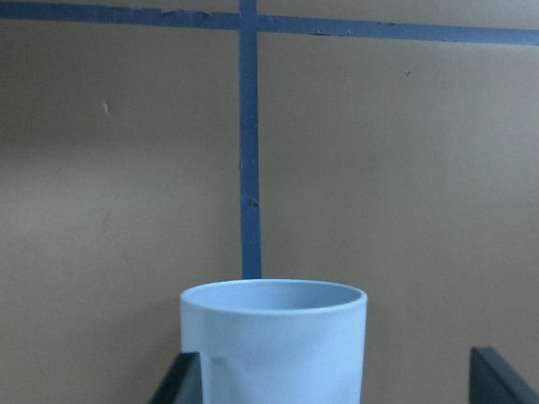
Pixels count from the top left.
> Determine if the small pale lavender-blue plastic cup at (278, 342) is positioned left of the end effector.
yes
